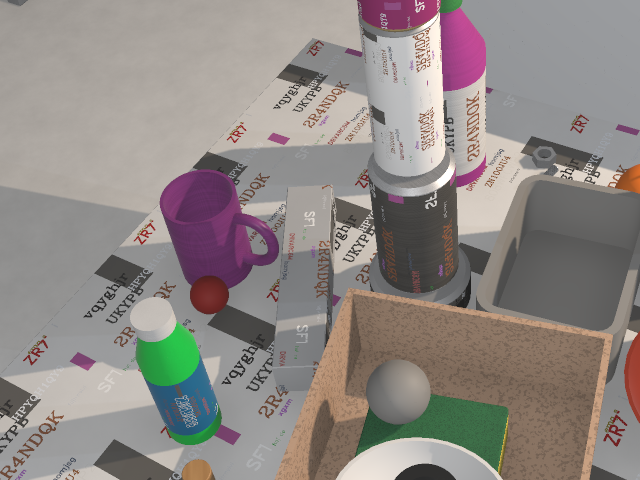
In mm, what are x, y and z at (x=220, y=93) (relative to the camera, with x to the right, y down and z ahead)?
(-208, -306, 2082)

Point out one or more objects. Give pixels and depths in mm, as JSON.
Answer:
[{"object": "ball", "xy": [398, 392], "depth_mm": 696}, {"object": "box", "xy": [304, 286], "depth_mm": 835}]

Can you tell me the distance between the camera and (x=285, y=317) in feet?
2.68

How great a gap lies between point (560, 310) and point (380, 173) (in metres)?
0.21

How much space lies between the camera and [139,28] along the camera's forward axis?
227.5 centimetres

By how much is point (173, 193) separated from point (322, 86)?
26.5cm

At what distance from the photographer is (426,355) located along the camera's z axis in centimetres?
80.3

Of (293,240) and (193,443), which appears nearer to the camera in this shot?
(193,443)

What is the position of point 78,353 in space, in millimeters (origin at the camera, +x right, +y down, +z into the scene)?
(-209, 98, 862)

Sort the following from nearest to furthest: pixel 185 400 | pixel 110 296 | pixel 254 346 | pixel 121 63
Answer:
pixel 185 400 → pixel 254 346 → pixel 110 296 → pixel 121 63

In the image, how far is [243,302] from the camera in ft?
2.88

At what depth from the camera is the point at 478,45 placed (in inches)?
33.19

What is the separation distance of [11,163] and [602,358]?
5.135 ft

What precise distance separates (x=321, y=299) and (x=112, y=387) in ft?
0.62

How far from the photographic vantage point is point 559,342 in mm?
736

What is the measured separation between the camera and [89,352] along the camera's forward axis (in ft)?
2.82

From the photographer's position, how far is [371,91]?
0.68m

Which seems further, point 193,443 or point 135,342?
point 135,342
